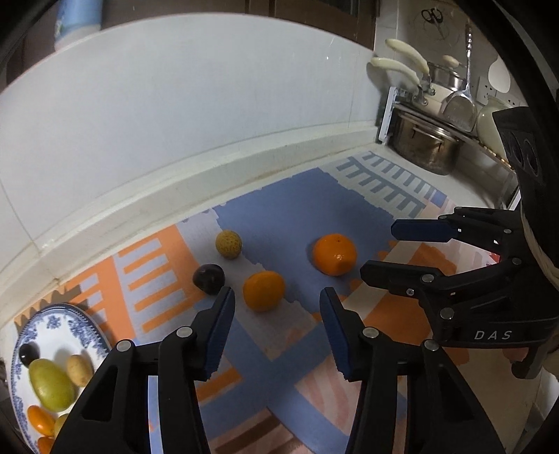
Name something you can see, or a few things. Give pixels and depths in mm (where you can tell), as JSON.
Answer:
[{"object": "blue-patterned plate", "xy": [84, 325]}, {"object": "dark plum", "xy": [209, 278], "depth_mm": 170}, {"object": "bumpy yellowish fruit", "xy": [229, 244], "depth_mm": 198}, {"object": "patterned mat", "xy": [273, 206], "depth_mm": 268}]

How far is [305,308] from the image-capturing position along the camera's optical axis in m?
0.17

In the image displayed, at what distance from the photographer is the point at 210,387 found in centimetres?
12.3

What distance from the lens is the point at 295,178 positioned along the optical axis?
31.6 centimetres

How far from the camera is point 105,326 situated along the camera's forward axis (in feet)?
0.46

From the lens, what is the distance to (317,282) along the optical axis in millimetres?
194

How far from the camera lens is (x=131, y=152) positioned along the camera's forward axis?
0.608ft

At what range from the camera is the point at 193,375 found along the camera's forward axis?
0.06 m

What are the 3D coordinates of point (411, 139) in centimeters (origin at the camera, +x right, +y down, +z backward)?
(31.8, -23.1, -39.5)

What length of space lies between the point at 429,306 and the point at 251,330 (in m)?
0.13

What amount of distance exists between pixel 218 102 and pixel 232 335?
0.26m

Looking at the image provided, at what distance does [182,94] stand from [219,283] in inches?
8.11

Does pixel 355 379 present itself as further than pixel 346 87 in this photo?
No

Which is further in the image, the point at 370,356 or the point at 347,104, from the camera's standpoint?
the point at 347,104

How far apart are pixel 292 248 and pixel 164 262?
0.14 m

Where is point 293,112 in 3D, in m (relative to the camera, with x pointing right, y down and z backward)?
(0.027, -0.200, -0.303)

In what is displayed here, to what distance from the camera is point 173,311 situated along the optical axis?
0.16 metres

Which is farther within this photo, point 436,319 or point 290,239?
point 290,239
